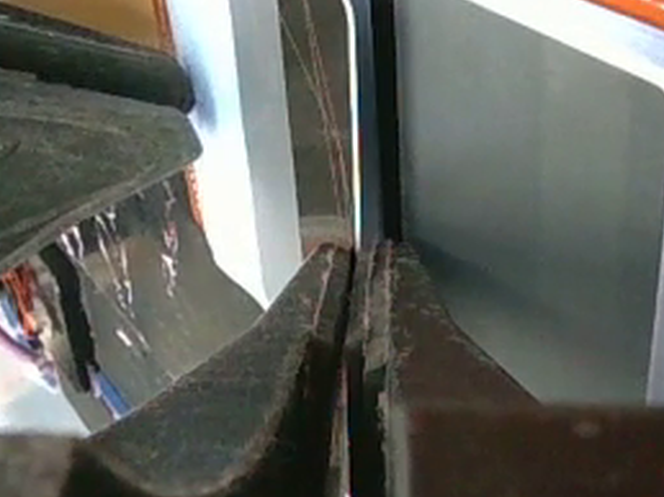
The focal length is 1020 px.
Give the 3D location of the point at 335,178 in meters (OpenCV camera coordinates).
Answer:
(0.001, -0.011, 0.161)

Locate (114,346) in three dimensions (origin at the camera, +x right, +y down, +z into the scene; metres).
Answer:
(-0.081, 0.036, 0.393)

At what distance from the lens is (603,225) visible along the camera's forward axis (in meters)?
0.11

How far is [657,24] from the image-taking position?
10.0 centimetres

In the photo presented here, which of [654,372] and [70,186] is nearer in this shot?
[654,372]

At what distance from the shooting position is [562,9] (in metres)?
0.11

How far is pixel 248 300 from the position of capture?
250 mm

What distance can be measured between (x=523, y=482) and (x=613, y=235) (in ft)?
0.27

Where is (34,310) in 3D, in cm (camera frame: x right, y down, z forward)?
(-12.9, 2.6, 45.8)

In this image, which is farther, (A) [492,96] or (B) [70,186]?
(B) [70,186]

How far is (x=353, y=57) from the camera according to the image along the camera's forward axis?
0.463ft

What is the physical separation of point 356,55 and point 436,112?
15 millimetres

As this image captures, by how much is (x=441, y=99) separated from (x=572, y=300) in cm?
3.1

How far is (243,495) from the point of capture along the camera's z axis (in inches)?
2.31

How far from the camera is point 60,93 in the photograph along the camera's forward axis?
0.600 ft

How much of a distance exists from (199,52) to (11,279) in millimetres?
313

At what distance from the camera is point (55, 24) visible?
19.5 cm

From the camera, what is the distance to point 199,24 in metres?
0.19

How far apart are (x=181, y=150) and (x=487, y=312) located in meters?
0.08

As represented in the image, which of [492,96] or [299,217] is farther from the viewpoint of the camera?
[299,217]

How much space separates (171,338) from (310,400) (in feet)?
0.73

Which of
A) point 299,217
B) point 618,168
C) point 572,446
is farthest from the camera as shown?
point 299,217

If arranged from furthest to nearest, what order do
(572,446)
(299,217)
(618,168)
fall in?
(299,217) > (618,168) > (572,446)
